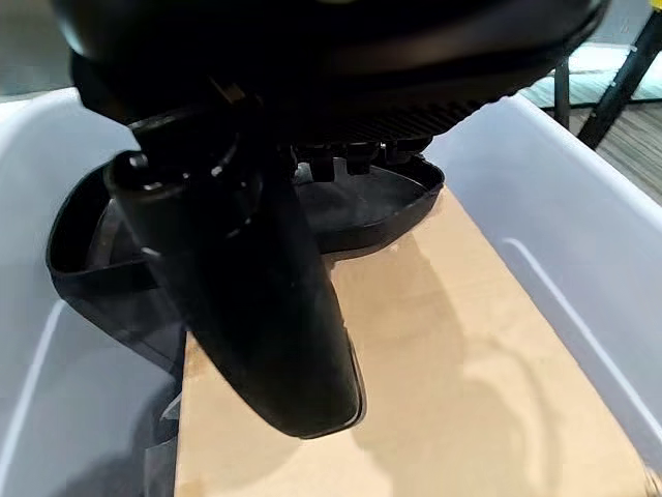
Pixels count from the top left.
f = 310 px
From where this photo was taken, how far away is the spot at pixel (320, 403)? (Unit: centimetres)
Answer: 8.4 centimetres
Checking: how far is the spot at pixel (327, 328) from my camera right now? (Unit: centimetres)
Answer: 7.6 centimetres
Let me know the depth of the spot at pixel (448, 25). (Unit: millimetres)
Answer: 42 millimetres
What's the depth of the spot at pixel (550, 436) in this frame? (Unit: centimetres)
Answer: 17.3 centimetres
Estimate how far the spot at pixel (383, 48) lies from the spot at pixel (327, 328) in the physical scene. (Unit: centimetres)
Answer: 5.7 centimetres
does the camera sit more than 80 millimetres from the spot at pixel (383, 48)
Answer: no
